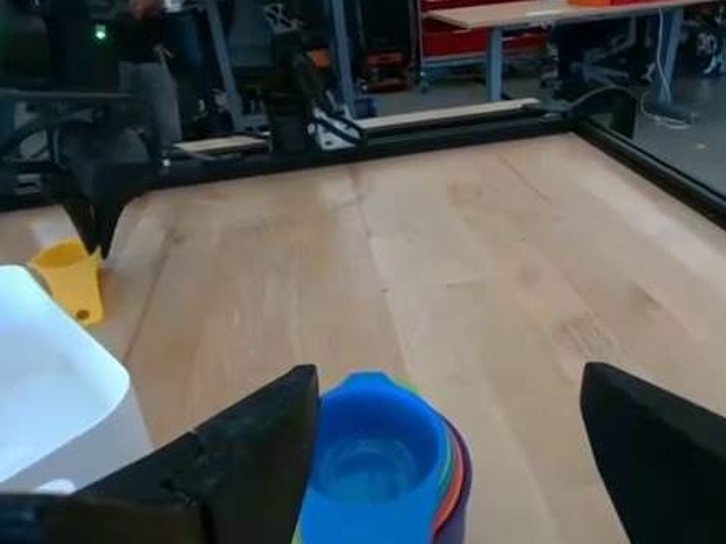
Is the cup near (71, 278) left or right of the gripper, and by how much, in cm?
left by 28.7 cm

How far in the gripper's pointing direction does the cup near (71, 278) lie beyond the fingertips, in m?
around 0.327 m

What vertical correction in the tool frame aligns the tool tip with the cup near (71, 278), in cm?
down by 8.8 cm

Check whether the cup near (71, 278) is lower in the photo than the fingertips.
no

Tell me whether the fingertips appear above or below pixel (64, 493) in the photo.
above

